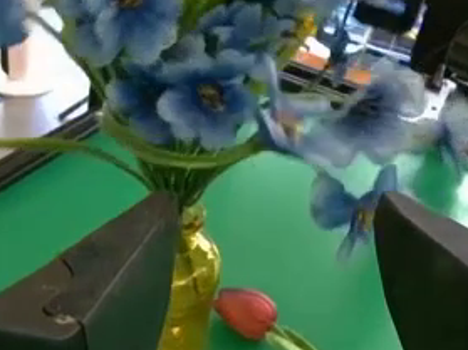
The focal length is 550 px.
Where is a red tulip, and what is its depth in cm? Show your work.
Position in the image: (244, 307)
Opposite edges: (232, 326), (259, 292)
Apparent size = √((259 − 232)² + (326 − 292)²) = 43 px
Physical size ≈ 3.1 cm
Depth = focal length × physical size ÷ apparent size = 550 × 3.1 ÷ 43 = 39.7 cm
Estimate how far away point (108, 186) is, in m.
0.536
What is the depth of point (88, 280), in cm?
7.0
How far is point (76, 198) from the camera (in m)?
0.514
